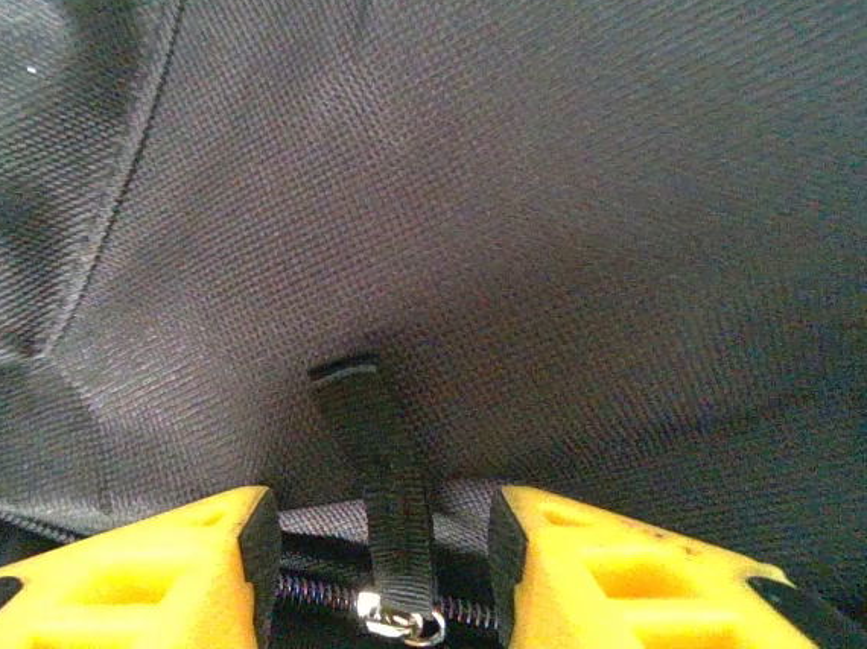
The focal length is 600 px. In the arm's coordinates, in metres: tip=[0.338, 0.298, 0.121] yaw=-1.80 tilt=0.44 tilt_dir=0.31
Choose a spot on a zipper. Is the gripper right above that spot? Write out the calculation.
Zipper: pixel (320, 588)
Spot straight below the gripper: (384, 516)
Error right in the picture ≈ -0.011 m
Error up in the picture ≈ -0.015 m
Picture right, in the arm's axes = (cos(yaw), sin(yaw)) = (cos(-1.80), sin(-1.80)) = (-0.227, -0.974)
Picture up, in the arm's axes = (-sin(yaw), cos(yaw)) = (0.974, -0.227)
Move = error right × picture right + error up × picture up = -0.011 × (-0.227, -0.974) + (-0.015) × (0.974, -0.227) = (-0.012, 0.014) m
Target = tip + move = (0.338, 0.298) + (-0.012, 0.014) = (0.326, 0.312) m
Length of the move = √((-0.012)² + 0.014²) = 0.018 m
Lined up (within 0.02 m)? 0.018 < 0.02, so yes
